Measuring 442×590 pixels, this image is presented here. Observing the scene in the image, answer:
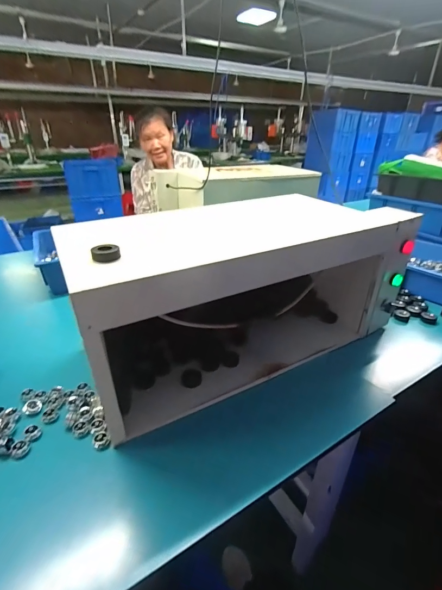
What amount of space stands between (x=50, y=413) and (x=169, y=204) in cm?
100.1

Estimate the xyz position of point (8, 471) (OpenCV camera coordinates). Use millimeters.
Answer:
(-320, 265, 462)

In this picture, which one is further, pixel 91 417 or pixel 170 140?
pixel 170 140

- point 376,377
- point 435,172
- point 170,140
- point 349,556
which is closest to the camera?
point 349,556

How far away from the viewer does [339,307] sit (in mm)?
777

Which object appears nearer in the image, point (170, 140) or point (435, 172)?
point (435, 172)

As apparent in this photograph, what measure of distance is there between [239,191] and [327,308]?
0.613m

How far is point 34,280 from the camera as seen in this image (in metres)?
1.355

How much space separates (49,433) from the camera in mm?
508

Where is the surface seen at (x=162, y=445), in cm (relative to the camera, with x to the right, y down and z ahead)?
(-10.0, 25.4, 52.0)

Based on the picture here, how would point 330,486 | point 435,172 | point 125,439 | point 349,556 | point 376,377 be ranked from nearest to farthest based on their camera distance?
point 125,439 → point 349,556 → point 330,486 → point 376,377 → point 435,172

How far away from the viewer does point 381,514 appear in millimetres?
620

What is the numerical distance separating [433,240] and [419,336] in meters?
0.569

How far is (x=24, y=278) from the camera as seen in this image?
132.0cm

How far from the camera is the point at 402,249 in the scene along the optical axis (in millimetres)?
653

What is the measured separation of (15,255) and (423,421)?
148.8cm

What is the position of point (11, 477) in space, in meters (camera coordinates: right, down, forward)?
(-0.314, 0.273, 0.459)

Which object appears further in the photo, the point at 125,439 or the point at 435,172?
the point at 435,172

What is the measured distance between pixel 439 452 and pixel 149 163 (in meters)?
1.769

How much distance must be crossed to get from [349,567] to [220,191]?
1.105 meters

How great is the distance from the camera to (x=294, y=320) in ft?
2.644

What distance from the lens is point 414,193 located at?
1.247 meters

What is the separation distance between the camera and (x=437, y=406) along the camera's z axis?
0.627 metres
